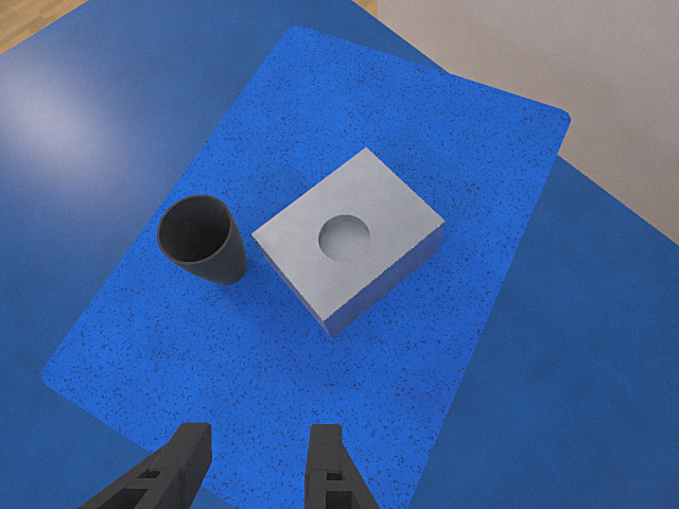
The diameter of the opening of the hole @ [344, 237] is 44 mm.
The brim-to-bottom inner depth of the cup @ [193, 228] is 85 mm.
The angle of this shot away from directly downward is 23°.
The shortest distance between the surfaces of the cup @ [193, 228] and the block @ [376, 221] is 10 mm.
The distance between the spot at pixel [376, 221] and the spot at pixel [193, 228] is 167 mm.
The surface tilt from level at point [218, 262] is 87°.
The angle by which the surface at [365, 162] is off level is 0°.
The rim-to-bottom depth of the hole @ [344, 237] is 13 mm.
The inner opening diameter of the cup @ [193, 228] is 59 mm.
